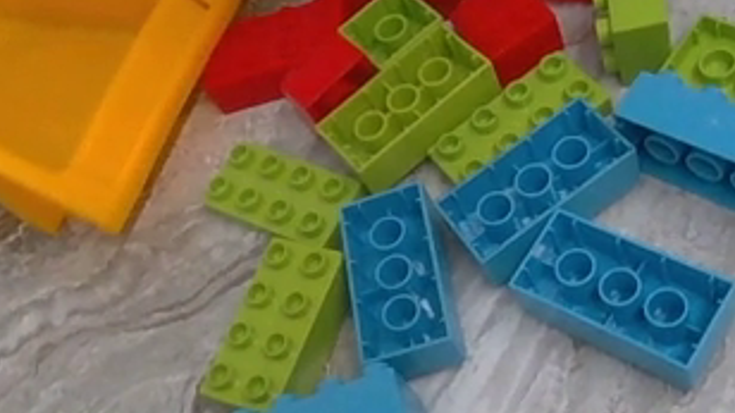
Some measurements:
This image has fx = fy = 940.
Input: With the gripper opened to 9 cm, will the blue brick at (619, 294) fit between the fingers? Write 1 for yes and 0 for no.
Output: 1
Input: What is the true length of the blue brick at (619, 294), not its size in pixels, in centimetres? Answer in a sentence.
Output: Taking its longest dimension, the blue brick at (619, 294) measures about 6.6 cm.
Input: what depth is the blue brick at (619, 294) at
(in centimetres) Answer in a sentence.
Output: From where the picture was taken, the blue brick at (619, 294) is about 30.0 cm away.
